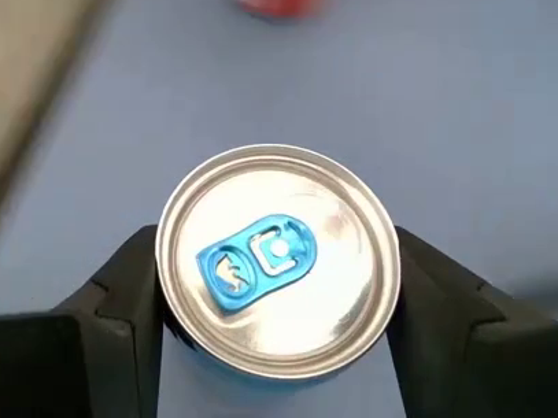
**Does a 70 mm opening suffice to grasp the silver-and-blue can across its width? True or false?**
True.

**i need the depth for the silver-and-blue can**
87 mm.

